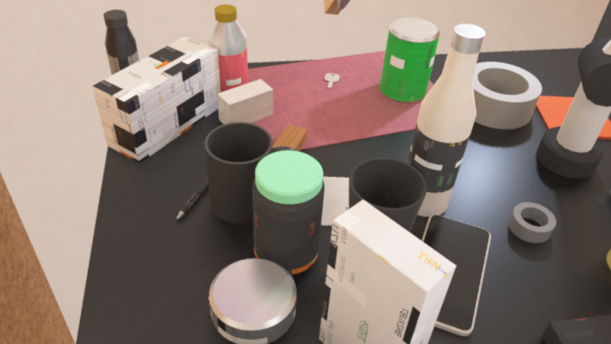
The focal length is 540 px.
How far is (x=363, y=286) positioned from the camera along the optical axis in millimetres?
427

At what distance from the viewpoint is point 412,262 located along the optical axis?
1.275ft

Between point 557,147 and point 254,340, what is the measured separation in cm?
47.7

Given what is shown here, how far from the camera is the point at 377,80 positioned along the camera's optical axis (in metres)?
0.888

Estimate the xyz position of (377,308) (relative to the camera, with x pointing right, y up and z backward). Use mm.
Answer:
(57, -107, -426)

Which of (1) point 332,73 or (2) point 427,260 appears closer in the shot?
(2) point 427,260

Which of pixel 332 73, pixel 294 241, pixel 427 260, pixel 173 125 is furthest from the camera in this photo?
pixel 332 73

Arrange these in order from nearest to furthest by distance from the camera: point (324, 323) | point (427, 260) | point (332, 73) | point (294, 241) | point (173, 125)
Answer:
point (427, 260), point (324, 323), point (294, 241), point (173, 125), point (332, 73)

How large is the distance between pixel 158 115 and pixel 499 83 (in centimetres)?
52.8

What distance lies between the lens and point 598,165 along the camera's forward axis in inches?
29.65

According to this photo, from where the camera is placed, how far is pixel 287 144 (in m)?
0.726

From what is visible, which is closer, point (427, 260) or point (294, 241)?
point (427, 260)

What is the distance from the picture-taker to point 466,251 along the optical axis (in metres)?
0.612

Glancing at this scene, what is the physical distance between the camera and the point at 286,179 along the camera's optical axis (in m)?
0.519

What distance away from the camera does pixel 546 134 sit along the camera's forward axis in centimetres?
74.3

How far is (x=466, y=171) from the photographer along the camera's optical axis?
0.729 metres

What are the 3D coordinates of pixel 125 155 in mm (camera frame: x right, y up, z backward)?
(-239, 22, -719)

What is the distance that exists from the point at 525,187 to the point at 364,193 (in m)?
0.259

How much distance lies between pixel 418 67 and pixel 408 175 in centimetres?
29.1

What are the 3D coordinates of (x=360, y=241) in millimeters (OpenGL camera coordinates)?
(41, -52, -403)

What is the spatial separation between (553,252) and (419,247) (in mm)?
307

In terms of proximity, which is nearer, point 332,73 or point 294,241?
point 294,241

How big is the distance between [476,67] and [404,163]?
1.191 feet
